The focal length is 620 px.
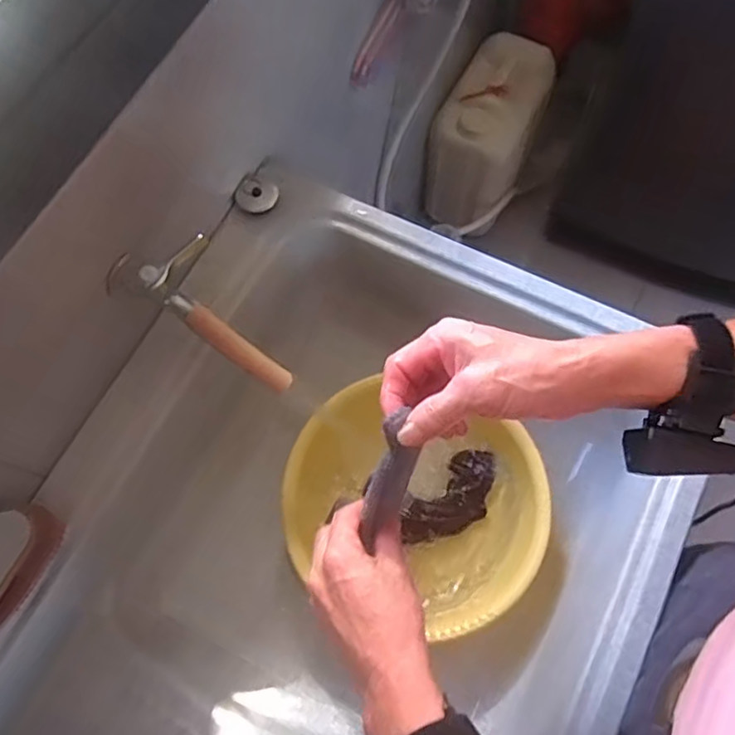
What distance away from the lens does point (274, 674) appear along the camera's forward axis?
0.686 m

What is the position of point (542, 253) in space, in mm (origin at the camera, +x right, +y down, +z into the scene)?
(469, -306, 1657)

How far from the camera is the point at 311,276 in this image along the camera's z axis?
0.779 m

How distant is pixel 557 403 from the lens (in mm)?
386

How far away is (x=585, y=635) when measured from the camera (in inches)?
22.38

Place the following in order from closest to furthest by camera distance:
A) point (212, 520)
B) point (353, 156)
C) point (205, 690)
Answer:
1. point (205, 690)
2. point (212, 520)
3. point (353, 156)

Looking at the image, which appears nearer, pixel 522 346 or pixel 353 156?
pixel 522 346

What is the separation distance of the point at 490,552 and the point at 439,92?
3.018 ft

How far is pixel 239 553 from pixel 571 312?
1.594ft

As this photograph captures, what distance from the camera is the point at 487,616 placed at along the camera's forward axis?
25.54 inches

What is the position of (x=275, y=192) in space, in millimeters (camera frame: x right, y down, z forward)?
(-102, -195, 689)

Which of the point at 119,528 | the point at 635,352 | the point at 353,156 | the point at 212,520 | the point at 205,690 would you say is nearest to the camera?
the point at 635,352

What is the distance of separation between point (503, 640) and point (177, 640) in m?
0.369

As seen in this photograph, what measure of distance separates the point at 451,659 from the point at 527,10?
1253 mm

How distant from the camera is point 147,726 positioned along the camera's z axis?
60.4cm

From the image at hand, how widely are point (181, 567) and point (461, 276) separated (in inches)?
18.16

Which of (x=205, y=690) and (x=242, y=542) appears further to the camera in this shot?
(x=242, y=542)

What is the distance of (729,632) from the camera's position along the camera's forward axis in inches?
14.08

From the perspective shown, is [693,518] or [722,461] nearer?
[722,461]

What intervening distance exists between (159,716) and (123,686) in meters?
0.048

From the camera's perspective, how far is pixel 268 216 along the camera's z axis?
26.92 inches

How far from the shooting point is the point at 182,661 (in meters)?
0.645

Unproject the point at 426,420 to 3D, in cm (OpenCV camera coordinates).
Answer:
(3.8, 3.4, 39.6)
